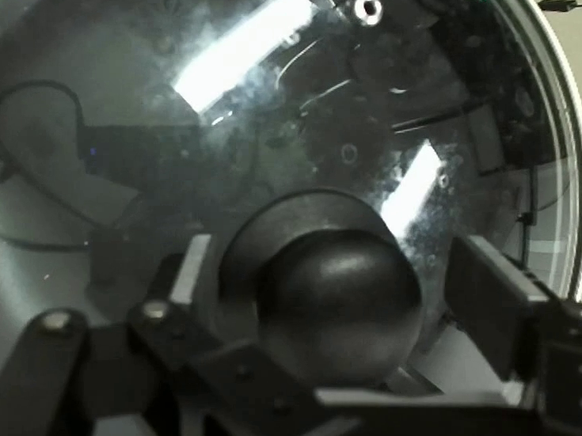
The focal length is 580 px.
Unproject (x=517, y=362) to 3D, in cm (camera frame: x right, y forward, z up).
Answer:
(5.0, 13.8, -3.2)

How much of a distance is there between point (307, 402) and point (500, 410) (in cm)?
3.4

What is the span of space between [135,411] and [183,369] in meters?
0.02

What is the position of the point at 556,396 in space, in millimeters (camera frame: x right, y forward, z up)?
(41, 96, -28)

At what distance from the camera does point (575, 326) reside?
0.12 metres

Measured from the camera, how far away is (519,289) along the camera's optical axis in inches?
5.47

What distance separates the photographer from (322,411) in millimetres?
89

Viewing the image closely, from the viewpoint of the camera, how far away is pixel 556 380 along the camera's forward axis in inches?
3.95

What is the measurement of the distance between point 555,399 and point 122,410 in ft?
0.25

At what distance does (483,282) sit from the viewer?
0.15 meters

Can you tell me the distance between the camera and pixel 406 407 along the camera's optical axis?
101 millimetres

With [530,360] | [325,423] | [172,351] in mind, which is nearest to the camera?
[325,423]

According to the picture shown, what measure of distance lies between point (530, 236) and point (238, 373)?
0.545 feet

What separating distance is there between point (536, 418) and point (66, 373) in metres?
0.07

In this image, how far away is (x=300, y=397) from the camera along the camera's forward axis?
0.09m

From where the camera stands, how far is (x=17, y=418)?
0.09 m

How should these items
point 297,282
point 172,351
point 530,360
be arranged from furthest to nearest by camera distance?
point 297,282, point 530,360, point 172,351

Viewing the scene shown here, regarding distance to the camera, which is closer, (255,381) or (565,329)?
(255,381)

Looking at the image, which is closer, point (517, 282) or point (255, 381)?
point (255, 381)

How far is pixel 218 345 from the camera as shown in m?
0.11

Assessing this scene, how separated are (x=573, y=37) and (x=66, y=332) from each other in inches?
64.78

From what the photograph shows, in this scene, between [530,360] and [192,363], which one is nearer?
[192,363]

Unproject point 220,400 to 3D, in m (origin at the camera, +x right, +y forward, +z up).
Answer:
(-0.011, 0.093, -0.029)
